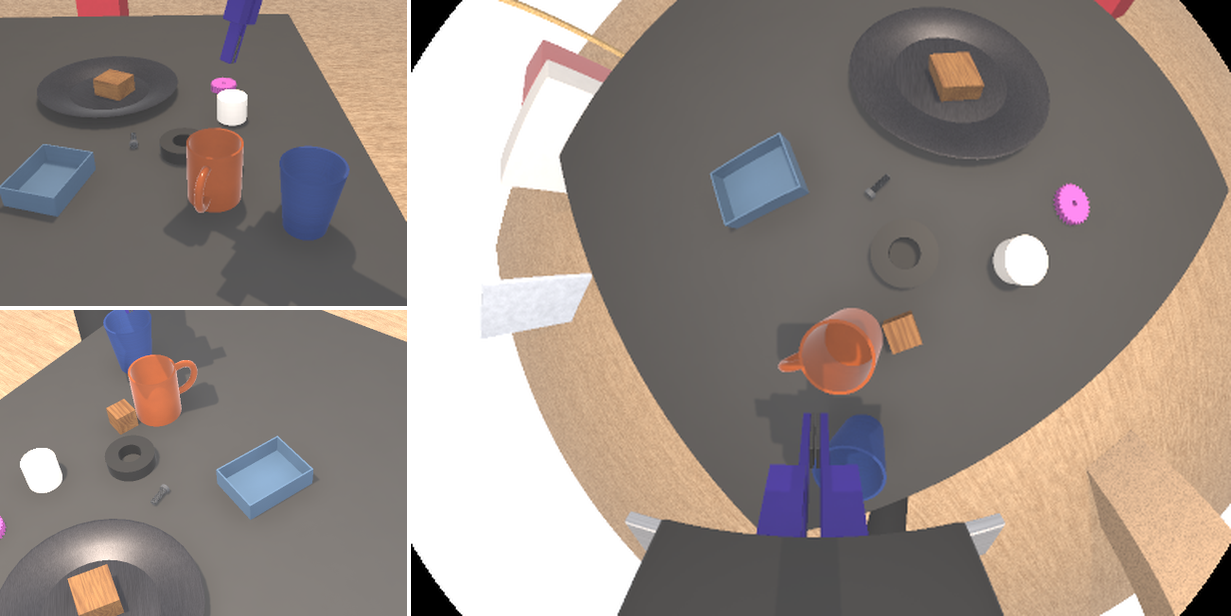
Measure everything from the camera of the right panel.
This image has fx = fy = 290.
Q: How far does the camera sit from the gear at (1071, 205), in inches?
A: 8.7 inches
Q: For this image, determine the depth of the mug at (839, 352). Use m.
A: 0.322 meters
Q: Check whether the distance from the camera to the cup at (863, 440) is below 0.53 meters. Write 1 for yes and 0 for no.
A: 1
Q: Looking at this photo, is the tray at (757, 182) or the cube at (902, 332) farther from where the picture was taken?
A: the tray
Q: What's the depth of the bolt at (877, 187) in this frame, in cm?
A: 28.4 centimeters
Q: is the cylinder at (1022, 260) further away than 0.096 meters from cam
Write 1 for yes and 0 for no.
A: 1
